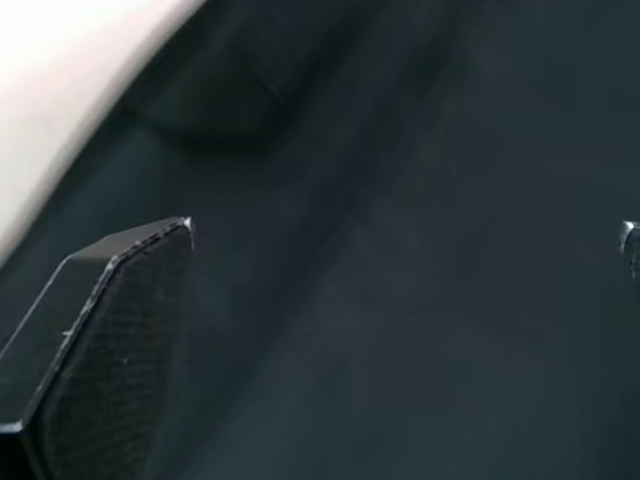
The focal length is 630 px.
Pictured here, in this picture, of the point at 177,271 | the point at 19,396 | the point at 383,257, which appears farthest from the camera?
the point at 383,257

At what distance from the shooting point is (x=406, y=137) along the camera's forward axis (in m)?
0.220

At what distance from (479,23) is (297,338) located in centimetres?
14.1

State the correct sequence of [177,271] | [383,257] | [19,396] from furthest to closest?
[383,257] > [177,271] > [19,396]

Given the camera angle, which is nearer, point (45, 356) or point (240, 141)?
point (45, 356)

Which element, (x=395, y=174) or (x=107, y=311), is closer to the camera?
(x=107, y=311)

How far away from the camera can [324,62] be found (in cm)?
23.2

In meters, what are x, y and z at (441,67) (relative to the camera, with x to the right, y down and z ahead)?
(0.045, -0.065, 0.229)

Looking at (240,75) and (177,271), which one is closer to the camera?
(177,271)

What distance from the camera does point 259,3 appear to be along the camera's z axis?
0.233 meters

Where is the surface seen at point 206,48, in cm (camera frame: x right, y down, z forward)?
(-4.3, -7.2, 23.2)

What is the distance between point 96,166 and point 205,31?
0.065 m

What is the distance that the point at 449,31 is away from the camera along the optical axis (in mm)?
233

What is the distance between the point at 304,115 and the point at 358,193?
0.038m

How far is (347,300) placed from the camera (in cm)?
19.3

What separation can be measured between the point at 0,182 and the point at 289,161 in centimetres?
11.5

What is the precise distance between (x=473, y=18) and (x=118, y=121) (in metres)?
0.143

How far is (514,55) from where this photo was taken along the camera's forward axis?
229 mm

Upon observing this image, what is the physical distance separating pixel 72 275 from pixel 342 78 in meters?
0.173

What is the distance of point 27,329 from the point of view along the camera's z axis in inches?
2.66

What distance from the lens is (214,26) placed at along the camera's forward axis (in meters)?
0.233

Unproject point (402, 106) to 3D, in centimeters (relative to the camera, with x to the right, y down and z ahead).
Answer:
(3.0, -4.9, 22.5)

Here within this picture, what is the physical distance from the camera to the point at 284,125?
22.7 centimetres
